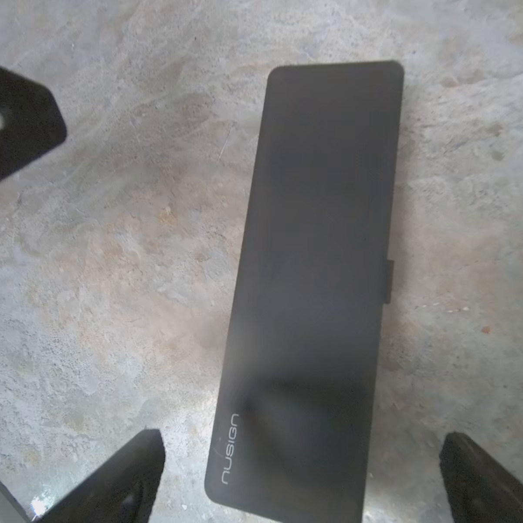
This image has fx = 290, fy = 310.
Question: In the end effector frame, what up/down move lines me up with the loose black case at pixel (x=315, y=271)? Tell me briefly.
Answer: You need 0.9 inches up.

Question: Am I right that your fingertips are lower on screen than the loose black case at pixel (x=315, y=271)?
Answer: Yes.

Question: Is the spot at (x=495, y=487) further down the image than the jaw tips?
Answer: Yes.

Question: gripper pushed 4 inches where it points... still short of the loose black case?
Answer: no

